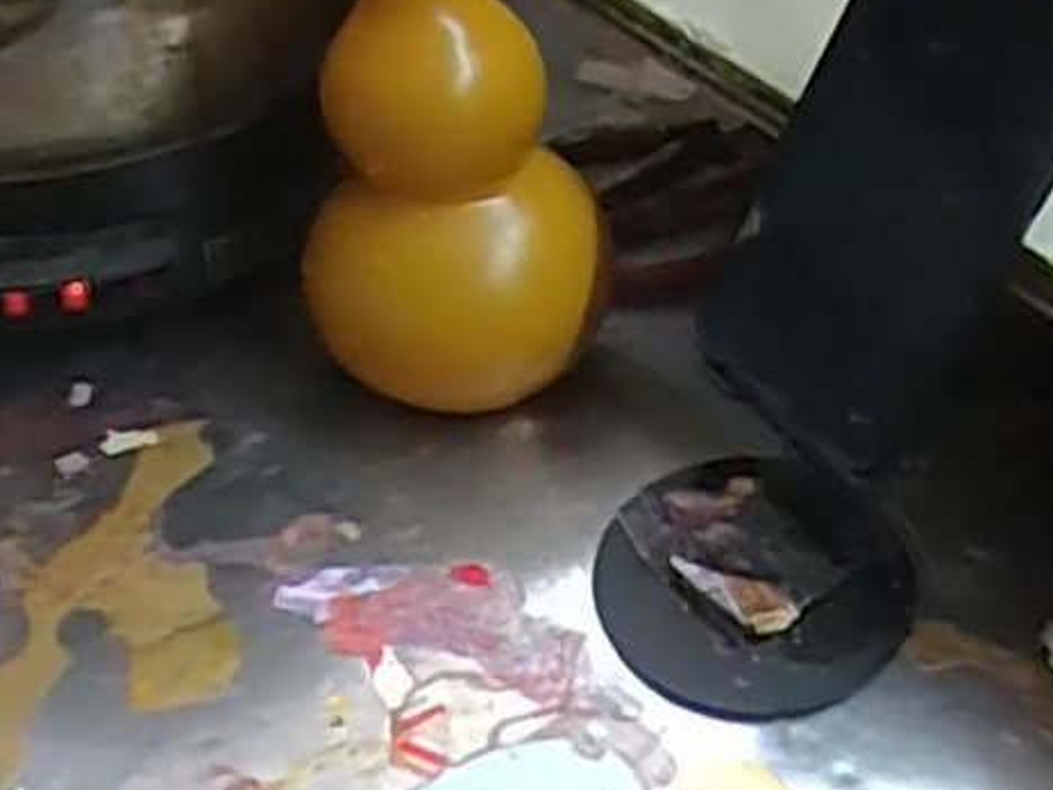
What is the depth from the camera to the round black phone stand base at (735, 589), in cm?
44.3
